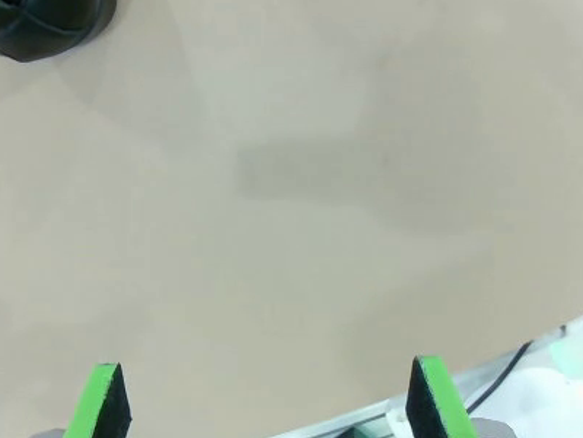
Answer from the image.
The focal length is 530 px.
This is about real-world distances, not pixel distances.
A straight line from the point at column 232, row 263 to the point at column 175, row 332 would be 6.3 cm long.
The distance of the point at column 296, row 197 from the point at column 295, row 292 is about 5.9 cm.
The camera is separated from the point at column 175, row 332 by 33.0 cm.
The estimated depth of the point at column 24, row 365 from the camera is 34.9 cm.
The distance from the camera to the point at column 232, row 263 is 31.2 cm.
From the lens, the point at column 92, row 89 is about 28.0 cm away.
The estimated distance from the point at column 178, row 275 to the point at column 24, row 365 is 15.3 cm.
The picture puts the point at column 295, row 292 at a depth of 31.6 cm.
